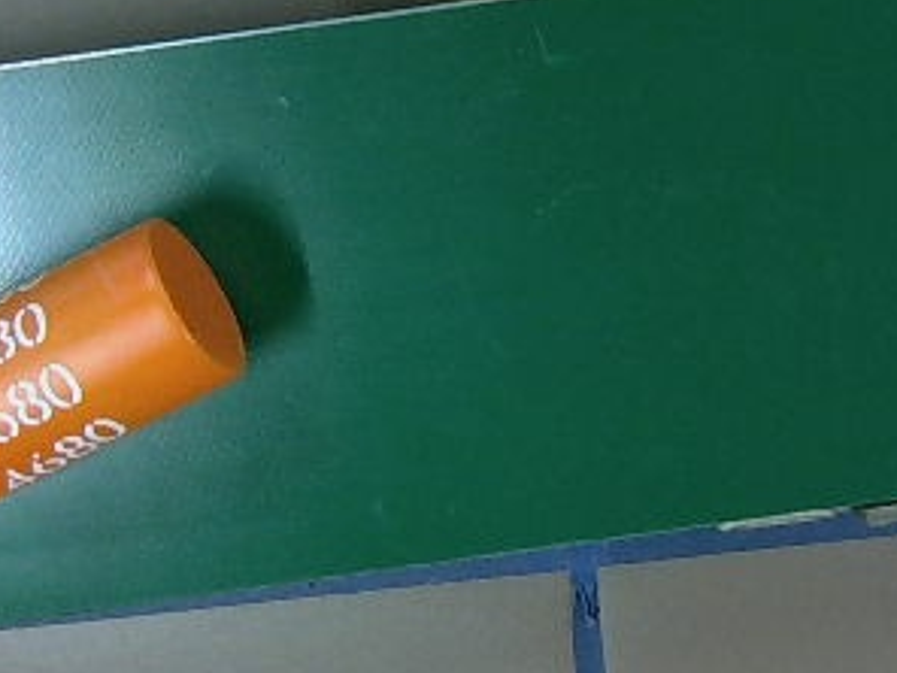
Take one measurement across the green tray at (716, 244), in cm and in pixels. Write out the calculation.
Actual size ≈ 14.8 cm
Edges: (300, 30), (374, 567)
Size in the image = √((374 − 300)² + (567 − 30)²) = 542 px
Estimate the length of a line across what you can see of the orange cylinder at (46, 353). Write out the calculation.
Actual size ≈ 4.5 cm
Edges: (15, 293), (96, 449)
Size in the image = √((96 − 15)² + (449 − 293)²) = 176 px
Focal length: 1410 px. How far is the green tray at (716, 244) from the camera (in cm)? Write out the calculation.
Distance = focal length × actual size / size in the image = 1410 × 14.8 / 542 = 38.5 cm
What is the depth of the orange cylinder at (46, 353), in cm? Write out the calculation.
Distance = focal length × actual size / size in the image = 1410 × 4.5 / 176 = 36.1 cm
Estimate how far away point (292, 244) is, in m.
0.379
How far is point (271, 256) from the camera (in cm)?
37.9
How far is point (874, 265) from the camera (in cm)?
38.1
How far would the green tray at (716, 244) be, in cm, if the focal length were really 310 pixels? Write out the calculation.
Distance = focal length × actual size / size in the image = 310 × 14.8 / 542 = 8.5 cm
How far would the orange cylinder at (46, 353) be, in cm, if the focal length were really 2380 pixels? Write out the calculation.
Distance = focal length × actual size / size in the image = 2380 × 4.5 / 176 = 60.9 cm
